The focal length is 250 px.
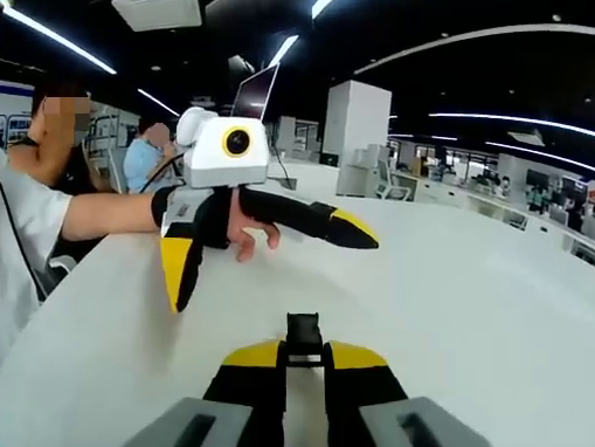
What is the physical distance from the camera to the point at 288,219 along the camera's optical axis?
0.227m

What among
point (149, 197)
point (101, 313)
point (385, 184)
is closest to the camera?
point (101, 313)

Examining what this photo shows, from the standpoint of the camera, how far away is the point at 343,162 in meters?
4.811

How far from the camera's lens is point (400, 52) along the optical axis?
2.850 m

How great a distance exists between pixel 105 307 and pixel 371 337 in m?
0.208

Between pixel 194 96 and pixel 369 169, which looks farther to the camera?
pixel 194 96

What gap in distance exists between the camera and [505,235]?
500 millimetres

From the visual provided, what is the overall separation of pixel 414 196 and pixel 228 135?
329.0 cm

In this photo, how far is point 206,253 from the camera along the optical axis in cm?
26.5

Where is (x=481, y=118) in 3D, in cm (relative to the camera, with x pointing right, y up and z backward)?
(380.5, 227.1, -377.6)

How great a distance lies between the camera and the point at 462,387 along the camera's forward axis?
0.335 ft

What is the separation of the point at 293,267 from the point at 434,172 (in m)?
4.222

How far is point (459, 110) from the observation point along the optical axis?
3.959 m

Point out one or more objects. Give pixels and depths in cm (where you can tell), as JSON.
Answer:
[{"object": "white sleeve", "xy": [18, 217]}, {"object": "white desk", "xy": [492, 308], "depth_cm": 18.5}]

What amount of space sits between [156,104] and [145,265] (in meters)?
6.816

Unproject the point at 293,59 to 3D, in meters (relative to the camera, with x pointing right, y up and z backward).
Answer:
(-0.090, 3.128, -3.944)

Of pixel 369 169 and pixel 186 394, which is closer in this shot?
pixel 186 394

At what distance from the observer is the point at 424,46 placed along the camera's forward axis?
2.399 m
